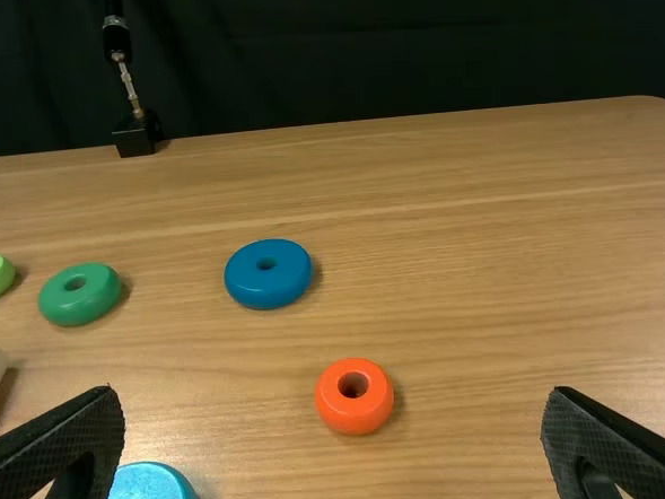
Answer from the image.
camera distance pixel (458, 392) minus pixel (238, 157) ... -11.1 inches
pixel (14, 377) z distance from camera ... 11.4 inches
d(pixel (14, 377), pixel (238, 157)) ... 13.1 inches
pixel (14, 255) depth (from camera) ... 16.0 inches
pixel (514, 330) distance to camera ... 11.4 inches
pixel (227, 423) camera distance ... 9.9 inches
